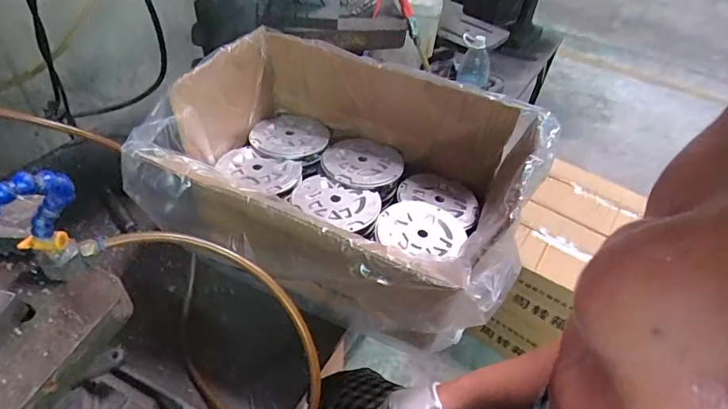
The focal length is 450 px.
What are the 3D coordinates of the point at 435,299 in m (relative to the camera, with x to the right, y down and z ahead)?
(0.076, 0.100, 0.474)

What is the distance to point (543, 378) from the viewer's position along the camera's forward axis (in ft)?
1.682

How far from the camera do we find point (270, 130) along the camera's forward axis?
80.4 centimetres

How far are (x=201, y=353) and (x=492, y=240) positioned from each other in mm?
475

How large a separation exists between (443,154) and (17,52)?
1083 millimetres

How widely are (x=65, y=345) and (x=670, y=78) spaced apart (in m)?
2.796

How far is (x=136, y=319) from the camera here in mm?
738

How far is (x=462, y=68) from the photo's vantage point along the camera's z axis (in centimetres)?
136.6

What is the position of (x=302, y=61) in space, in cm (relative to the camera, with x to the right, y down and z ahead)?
(-10.2, -23.8, 74.8)

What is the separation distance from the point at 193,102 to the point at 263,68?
6.27 inches

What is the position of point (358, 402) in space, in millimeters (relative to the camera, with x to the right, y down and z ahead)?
(-9, 294, 668)

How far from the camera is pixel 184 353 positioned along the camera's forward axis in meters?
0.701

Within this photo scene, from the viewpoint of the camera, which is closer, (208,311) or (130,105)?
(208,311)

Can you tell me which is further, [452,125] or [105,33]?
[105,33]

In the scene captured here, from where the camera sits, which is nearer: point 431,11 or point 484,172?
point 484,172

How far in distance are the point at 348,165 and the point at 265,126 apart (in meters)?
0.181

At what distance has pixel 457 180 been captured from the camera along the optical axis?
0.779 meters

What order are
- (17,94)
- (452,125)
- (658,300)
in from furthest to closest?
(17,94), (452,125), (658,300)

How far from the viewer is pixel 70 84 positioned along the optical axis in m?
1.248

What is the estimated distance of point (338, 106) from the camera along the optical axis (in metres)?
0.808

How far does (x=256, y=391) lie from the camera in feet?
2.171

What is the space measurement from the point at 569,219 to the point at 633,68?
5.062 feet

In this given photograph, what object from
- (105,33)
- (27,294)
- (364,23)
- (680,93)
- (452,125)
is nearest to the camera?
(27,294)
